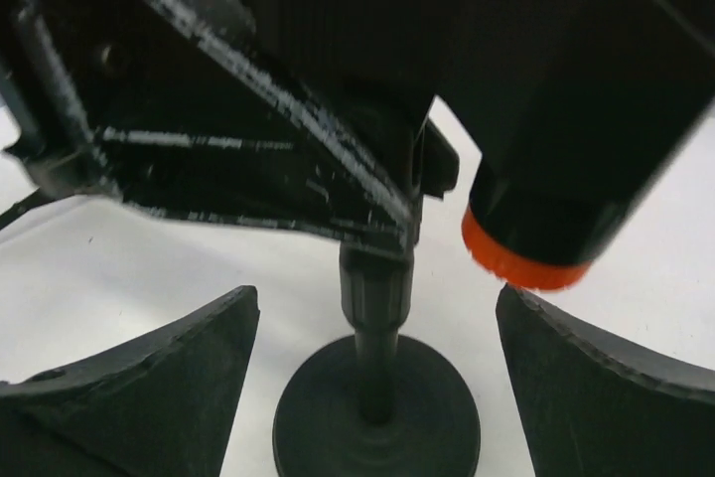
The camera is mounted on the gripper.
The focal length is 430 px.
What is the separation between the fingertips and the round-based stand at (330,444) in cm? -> The round-based stand is 11.2 cm away.
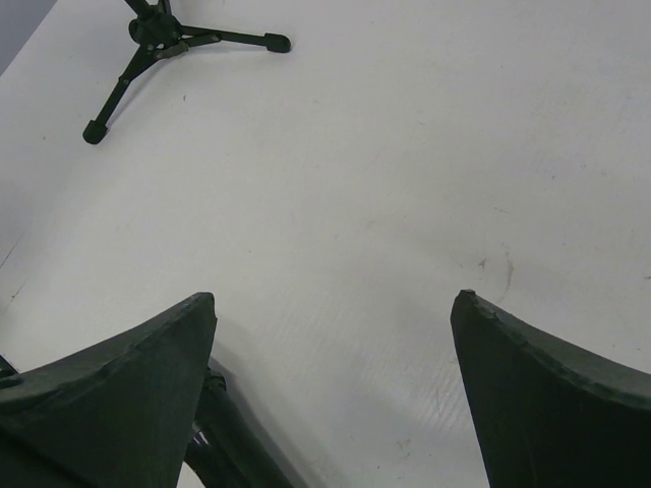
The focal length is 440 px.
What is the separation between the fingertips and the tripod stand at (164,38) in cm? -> The tripod stand is 35.6 cm away.
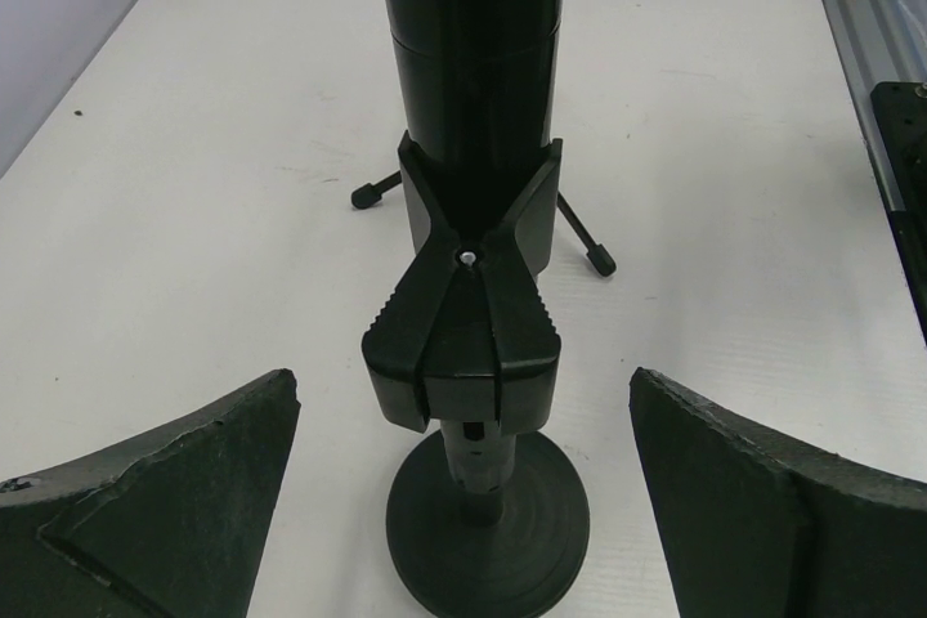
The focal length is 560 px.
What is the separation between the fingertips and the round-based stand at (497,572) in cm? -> The round-based stand is 17.2 cm away.
